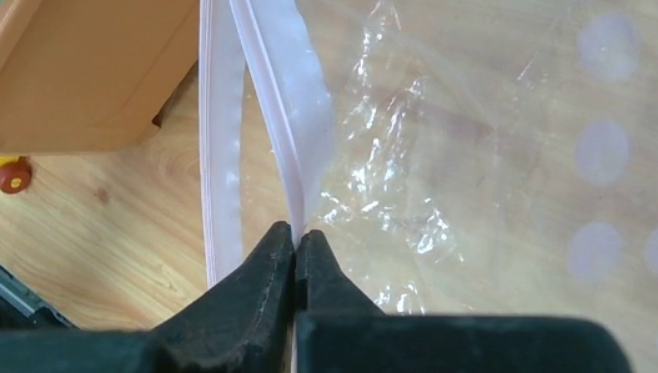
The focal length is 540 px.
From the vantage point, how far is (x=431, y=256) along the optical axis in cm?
31.5

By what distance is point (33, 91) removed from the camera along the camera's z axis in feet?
0.89

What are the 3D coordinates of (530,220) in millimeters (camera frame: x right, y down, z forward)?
(108, 18, 291)

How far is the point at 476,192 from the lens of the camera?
0.996ft

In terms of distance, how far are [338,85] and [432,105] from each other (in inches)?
2.46

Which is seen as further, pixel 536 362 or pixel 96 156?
pixel 96 156

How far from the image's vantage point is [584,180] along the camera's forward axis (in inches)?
10.99

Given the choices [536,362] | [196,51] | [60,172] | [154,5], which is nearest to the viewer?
[536,362]

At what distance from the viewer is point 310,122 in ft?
0.45

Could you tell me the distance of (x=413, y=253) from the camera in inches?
12.59

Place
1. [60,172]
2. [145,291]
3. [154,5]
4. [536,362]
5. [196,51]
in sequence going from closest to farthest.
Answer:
1. [536,362]
2. [154,5]
3. [196,51]
4. [145,291]
5. [60,172]

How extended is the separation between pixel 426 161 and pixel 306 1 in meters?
0.13

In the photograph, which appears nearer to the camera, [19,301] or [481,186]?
[481,186]

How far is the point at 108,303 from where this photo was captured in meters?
0.43

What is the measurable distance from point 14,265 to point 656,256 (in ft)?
1.66

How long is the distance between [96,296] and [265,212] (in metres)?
0.18

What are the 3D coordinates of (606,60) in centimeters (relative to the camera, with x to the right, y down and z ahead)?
(14.2, -6.5, 27.4)

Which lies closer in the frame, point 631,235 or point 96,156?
point 631,235

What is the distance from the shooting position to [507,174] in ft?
0.97

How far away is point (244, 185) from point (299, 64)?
241 millimetres

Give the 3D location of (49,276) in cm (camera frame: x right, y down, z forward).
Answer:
(-24.6, 7.9, 46.7)

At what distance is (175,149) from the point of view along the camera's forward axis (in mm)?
401

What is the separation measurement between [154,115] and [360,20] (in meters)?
0.16
